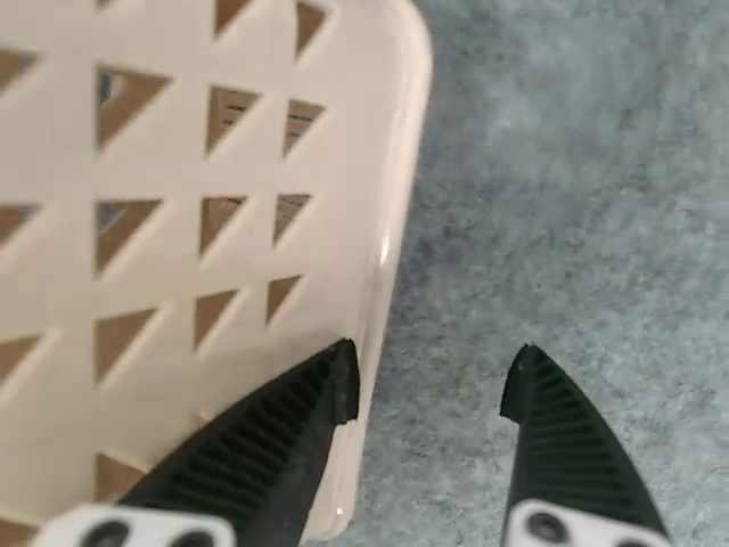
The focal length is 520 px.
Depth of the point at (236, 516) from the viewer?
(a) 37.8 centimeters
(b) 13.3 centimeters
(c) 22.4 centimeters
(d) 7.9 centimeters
d
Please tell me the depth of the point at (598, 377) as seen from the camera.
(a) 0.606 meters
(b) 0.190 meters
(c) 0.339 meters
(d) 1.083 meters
b
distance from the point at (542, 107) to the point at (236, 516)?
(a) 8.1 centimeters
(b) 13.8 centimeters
b
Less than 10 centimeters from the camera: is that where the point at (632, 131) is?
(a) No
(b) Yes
a
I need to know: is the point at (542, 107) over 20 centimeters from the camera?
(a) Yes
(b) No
b
